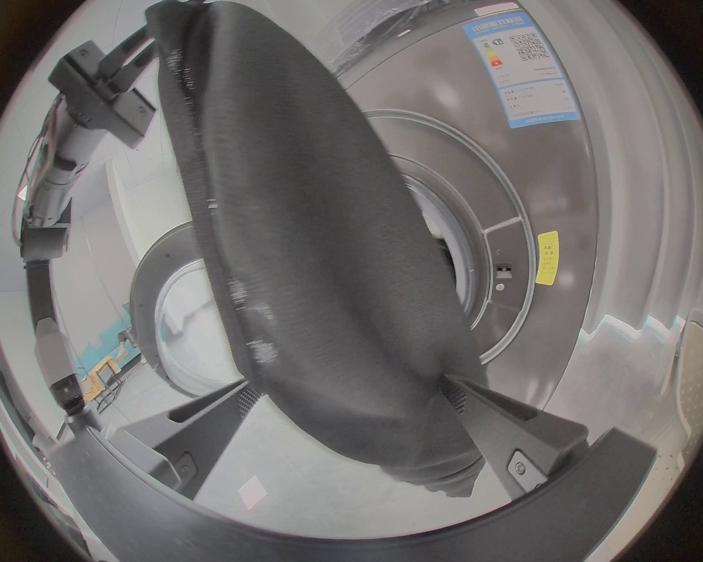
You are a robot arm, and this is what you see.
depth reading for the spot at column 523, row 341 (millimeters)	180
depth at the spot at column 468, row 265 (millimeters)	198
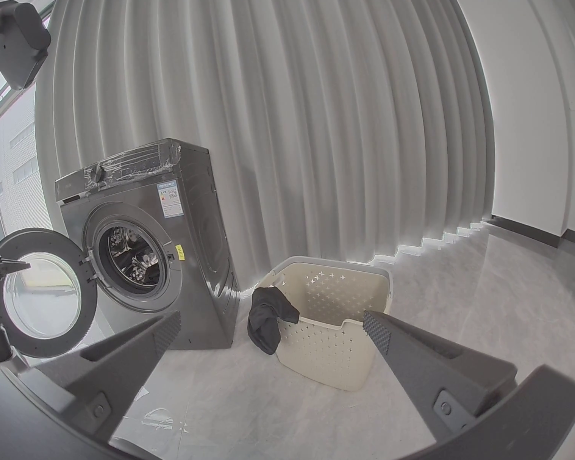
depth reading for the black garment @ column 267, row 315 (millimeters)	485
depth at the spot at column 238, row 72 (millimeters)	760
